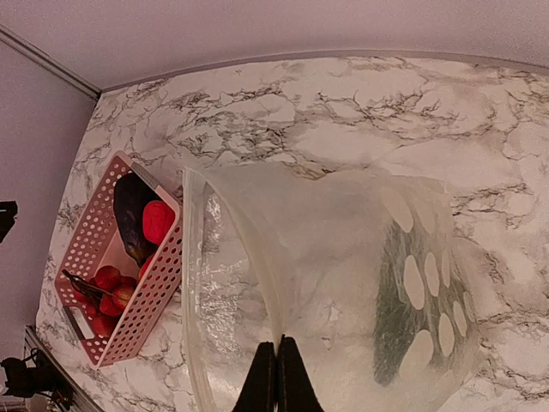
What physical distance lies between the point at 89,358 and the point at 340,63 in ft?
1.924

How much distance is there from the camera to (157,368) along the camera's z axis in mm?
393

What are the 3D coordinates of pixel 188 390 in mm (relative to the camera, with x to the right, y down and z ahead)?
(-115, 271, 360)

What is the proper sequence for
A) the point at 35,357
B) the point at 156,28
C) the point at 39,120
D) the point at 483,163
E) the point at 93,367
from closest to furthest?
the point at 483,163 < the point at 93,367 < the point at 156,28 < the point at 35,357 < the point at 39,120

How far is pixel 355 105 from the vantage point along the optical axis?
1.233ft

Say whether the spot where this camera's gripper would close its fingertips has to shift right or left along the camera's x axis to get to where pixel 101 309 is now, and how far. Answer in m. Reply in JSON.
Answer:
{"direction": "left", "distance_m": 0.244}

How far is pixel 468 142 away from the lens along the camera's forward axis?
29.7 cm

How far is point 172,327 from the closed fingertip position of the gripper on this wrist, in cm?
36.2

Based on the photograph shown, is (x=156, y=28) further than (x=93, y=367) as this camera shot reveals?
Yes

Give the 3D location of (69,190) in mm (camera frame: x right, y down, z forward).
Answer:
(-506, -32, 643)

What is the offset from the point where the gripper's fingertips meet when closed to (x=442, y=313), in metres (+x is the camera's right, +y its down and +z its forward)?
(0.117, 0.023, 0.074)

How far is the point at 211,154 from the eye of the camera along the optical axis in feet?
1.503

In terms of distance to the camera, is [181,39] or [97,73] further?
[97,73]

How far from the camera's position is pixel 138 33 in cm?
48.3

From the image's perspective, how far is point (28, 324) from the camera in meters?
0.621

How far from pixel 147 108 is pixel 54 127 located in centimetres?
36.1

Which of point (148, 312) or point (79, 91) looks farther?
point (79, 91)

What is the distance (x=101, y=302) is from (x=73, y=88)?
0.675 meters

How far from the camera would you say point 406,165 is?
1.069 feet

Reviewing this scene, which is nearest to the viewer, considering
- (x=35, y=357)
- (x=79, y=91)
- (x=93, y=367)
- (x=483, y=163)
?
(x=483, y=163)

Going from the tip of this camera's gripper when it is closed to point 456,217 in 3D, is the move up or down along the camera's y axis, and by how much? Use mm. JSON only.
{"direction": "up", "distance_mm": 36}

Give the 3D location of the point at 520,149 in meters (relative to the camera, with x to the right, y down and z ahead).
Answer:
(0.308, -0.065, 0.265)

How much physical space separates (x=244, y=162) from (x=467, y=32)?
379 mm

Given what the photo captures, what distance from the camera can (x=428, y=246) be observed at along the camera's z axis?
7.38 inches

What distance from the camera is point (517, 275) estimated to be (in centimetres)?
23.7

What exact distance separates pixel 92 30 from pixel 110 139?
0.257 metres

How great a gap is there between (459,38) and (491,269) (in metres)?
0.312
